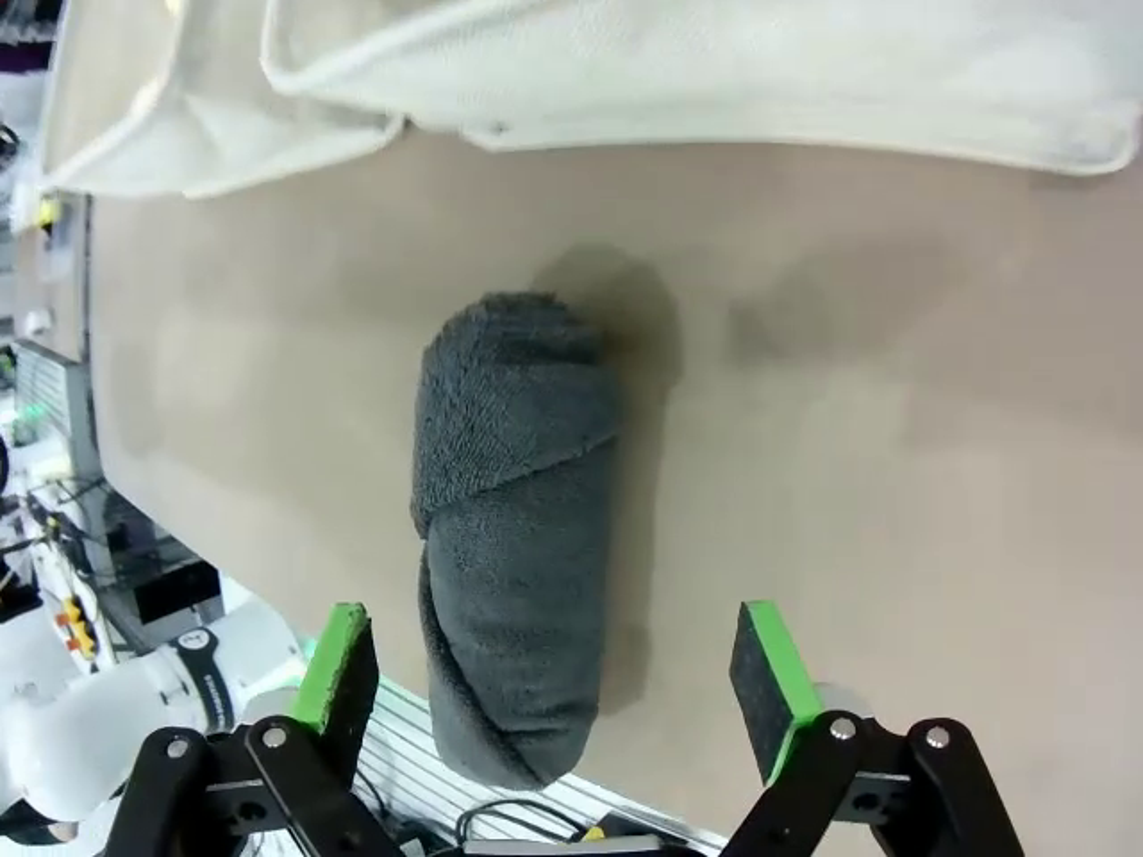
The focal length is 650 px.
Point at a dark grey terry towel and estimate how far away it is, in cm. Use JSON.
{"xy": [518, 397], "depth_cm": 20.8}
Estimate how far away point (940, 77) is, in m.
0.125
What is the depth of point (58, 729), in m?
0.451
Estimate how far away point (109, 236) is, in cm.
55.6
